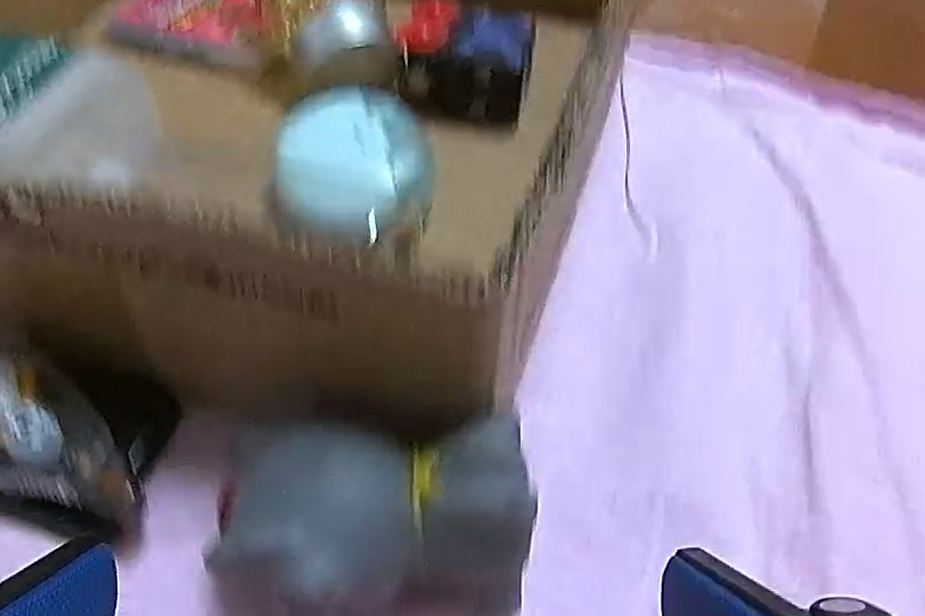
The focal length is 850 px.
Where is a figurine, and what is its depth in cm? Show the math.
Location: (335, 516)
Opposite edges: (224, 504), (534, 519)
Size in pixels = sqrt((534 - 224)**2 + (519 - 504)**2) = 310 px
True size ~ 7.0 cm
Depth = focal length * true size / size in pixels = 850 * 7.0 / 310 = 19.2 cm
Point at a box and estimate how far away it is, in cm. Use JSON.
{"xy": [182, 285], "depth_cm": 20.1}
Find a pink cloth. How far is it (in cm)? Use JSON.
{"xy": [828, 346], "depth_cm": 25.3}
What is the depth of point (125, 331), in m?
0.228
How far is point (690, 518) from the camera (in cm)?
22.1
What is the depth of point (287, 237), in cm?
17.8
